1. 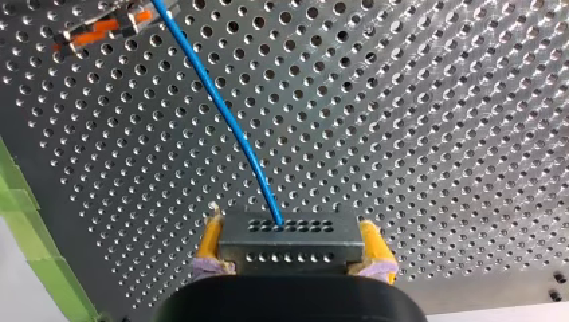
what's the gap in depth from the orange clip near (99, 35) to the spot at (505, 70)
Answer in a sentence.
The depth of the spot at (505, 70) exceeds that of the orange clip near (99, 35) by 166 millimeters.
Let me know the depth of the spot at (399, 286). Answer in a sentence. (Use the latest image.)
The spot at (399, 286) has a depth from the camera of 452 millimeters.
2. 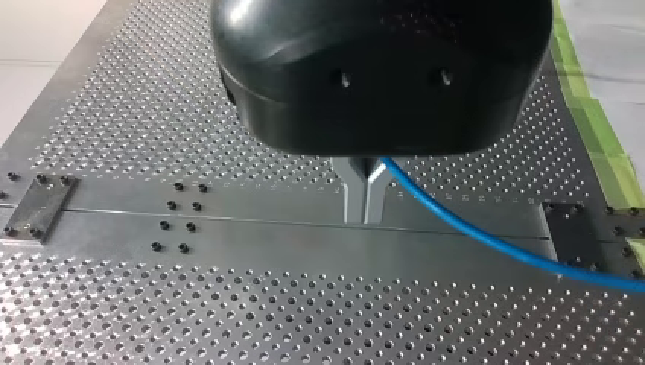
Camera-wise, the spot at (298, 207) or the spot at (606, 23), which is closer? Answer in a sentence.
Depth-wise, of the spot at (298, 207) and the spot at (606, 23), the nearer is the spot at (298, 207).
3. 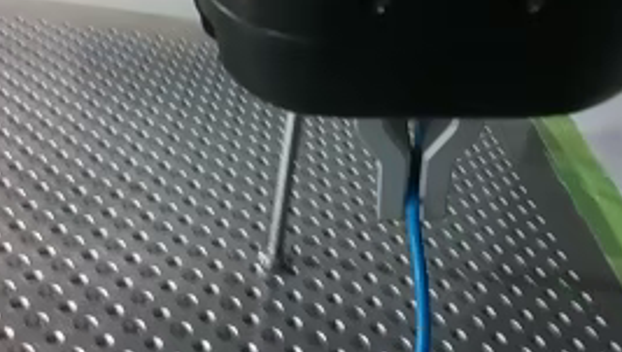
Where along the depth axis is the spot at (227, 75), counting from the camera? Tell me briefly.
The spot at (227, 75) is at a depth of 594 millimeters.
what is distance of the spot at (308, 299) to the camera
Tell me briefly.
The spot at (308, 299) is at a depth of 346 millimeters.
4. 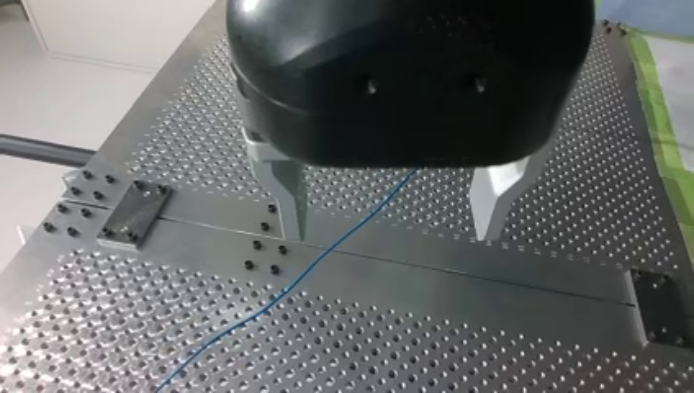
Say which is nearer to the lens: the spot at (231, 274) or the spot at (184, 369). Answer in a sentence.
Comparing how far the spot at (231, 274) and the spot at (184, 369) are from the camera, the nearer is the spot at (184, 369).
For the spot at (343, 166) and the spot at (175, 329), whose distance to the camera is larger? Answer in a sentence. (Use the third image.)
For the spot at (343, 166) versus the spot at (175, 329), the deeper object is the spot at (343, 166).
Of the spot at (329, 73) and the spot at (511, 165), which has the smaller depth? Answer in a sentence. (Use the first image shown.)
From the camera's viewpoint, the closer of the spot at (329, 73) and the spot at (511, 165) is the spot at (329, 73).
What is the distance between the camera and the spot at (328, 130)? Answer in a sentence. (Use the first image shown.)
Relative to the camera, the spot at (328, 130) sits at a depth of 353 millimeters.
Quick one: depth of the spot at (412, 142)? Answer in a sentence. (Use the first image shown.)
From where the picture was taken, the spot at (412, 142) is about 354 millimeters away.
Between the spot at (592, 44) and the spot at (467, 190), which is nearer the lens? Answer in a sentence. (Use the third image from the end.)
From the camera's viewpoint, the closer of the spot at (467, 190) and the spot at (592, 44) is the spot at (467, 190).
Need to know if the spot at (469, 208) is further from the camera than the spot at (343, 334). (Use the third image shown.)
yes
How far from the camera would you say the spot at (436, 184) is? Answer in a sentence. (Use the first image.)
The range from the camera to the spot at (436, 184) is 378 millimeters.
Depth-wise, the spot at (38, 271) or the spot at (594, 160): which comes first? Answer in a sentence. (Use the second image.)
Between the spot at (594, 160) and the spot at (38, 271), the nearer to the camera turns out to be the spot at (38, 271).
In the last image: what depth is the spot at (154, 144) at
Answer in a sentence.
The photo places the spot at (154, 144) at a depth of 692 millimeters.
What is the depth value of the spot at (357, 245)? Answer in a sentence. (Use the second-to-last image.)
The distance between the lens and the spot at (357, 245) is 393 millimeters.
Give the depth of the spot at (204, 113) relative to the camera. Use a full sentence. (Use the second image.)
The distance between the camera and the spot at (204, 113) comes out to 668 millimeters.
